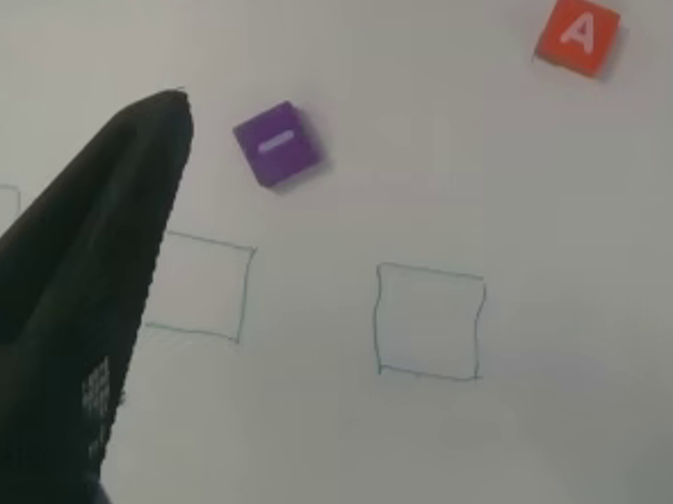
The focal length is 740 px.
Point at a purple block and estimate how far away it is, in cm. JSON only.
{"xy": [277, 144], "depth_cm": 34.0}
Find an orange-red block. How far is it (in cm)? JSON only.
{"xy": [580, 30], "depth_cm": 34.3}
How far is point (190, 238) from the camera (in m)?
0.352
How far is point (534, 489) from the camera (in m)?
0.333
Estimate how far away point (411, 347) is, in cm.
34.2
